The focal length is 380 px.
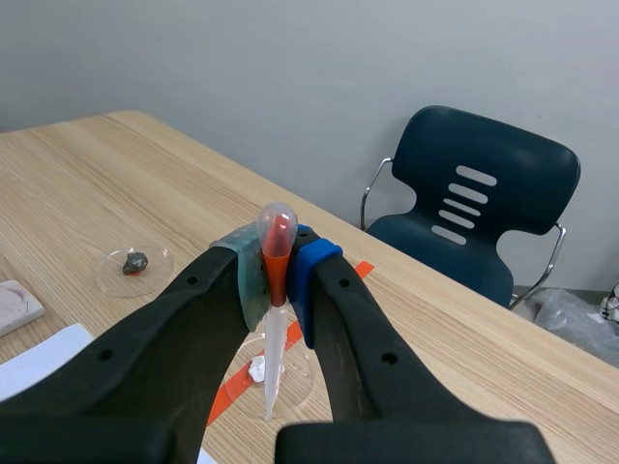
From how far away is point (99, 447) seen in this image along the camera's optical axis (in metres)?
0.042

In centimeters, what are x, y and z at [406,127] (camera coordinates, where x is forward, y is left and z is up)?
(103.0, -24.8, 28.1)

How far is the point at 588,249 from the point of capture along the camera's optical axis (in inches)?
57.30

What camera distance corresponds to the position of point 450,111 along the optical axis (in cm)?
99.1

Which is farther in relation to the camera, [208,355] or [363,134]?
[363,134]

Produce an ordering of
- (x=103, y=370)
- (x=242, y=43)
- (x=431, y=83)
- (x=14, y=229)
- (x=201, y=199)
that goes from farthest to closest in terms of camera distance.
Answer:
(x=431, y=83)
(x=242, y=43)
(x=201, y=199)
(x=14, y=229)
(x=103, y=370)

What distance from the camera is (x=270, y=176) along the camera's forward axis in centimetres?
123.0

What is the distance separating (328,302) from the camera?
0.083m

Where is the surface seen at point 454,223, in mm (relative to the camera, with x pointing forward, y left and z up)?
(1130, -414, 19)

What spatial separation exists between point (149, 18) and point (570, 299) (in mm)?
1728

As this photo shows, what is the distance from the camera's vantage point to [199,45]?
3.121 feet

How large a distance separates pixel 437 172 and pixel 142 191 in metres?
0.767

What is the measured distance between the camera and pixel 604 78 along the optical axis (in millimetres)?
1018

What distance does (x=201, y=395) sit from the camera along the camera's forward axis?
0.082 m

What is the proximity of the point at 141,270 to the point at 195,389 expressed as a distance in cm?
43.2

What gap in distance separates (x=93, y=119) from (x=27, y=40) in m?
0.372

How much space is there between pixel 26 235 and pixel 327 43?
2.610ft

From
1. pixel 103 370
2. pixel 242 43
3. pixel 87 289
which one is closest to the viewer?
pixel 103 370

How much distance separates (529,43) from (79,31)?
1121mm

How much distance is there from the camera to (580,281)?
62.05 inches

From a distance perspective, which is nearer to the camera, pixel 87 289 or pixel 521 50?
pixel 87 289

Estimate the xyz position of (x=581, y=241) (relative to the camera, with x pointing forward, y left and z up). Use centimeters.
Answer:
(142.4, -101.4, -4.3)

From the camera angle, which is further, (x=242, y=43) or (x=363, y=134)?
(x=363, y=134)
